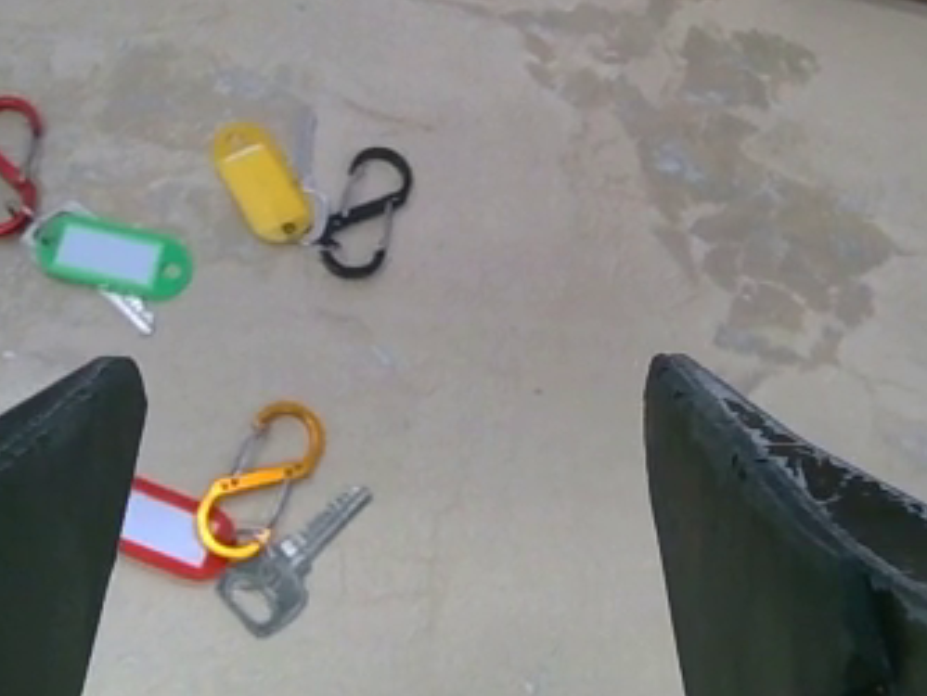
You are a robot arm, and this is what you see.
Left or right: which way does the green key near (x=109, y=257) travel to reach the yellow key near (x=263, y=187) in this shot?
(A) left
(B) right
(B)
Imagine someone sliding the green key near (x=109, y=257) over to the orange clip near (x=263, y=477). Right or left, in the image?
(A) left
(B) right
(B)
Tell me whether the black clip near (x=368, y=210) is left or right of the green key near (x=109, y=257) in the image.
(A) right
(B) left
(A)
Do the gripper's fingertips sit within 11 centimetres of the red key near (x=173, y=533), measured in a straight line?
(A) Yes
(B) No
(B)
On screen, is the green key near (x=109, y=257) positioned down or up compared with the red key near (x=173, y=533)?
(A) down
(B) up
(B)
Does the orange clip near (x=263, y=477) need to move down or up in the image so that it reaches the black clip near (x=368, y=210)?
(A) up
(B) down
(A)
